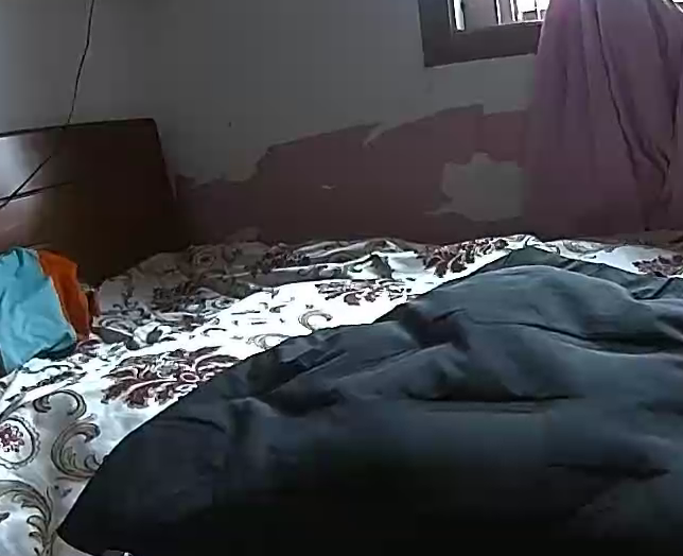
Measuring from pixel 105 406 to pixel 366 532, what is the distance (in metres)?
0.41

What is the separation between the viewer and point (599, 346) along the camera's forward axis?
0.36 m

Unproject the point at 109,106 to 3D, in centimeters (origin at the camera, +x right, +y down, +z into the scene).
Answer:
(-68.5, -51.6, 180.6)

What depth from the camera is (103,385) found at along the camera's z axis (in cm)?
66.7

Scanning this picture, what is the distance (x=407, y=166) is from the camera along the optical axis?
1.65 m

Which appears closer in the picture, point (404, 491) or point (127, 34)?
point (404, 491)

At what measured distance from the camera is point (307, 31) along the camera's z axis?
5.616ft

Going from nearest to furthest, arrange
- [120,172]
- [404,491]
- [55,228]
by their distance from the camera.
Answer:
[404,491] → [55,228] → [120,172]

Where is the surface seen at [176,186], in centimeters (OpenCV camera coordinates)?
(-52.0, -29.6, 201.1)

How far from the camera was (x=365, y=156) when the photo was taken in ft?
5.58

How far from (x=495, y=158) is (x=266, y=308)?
32.11 inches

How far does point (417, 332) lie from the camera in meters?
0.43

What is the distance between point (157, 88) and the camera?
1.96 meters

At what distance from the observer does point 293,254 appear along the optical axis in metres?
1.53

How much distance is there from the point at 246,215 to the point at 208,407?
4.856 ft

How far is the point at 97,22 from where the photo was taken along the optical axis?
1.76 meters

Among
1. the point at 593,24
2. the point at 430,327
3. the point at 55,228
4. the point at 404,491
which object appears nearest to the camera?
the point at 404,491

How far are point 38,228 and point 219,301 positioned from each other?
513mm

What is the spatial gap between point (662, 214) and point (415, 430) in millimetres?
1209

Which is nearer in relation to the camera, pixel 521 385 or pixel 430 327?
pixel 521 385

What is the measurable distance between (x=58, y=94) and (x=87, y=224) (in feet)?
1.26

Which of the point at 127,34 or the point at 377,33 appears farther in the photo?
the point at 127,34

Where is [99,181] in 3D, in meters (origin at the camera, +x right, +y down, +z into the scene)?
(-0.664, -0.276, 1.701)
